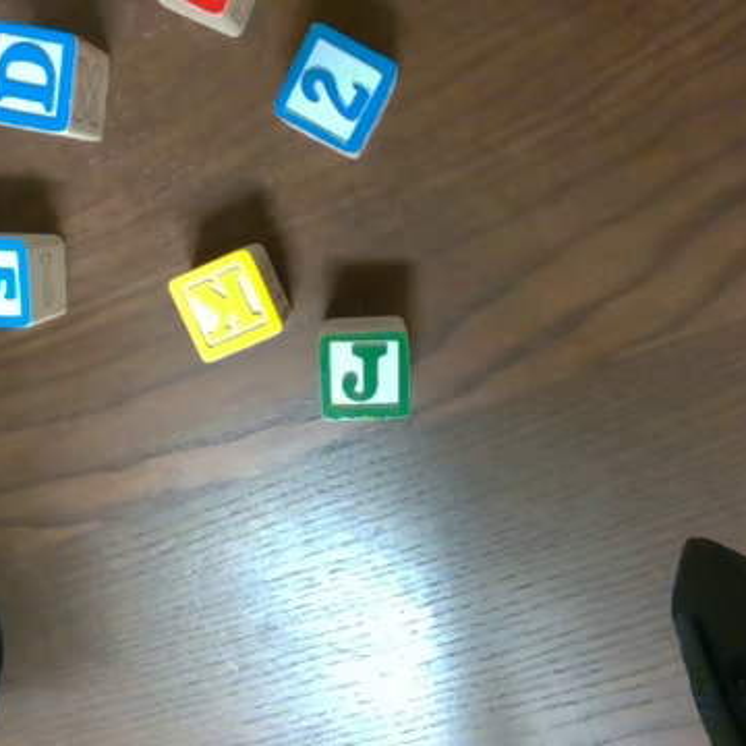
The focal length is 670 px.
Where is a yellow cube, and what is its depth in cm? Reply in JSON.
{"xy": [231, 301], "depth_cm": 22.1}
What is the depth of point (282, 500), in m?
0.27
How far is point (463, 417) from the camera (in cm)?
25.6
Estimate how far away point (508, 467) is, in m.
0.26
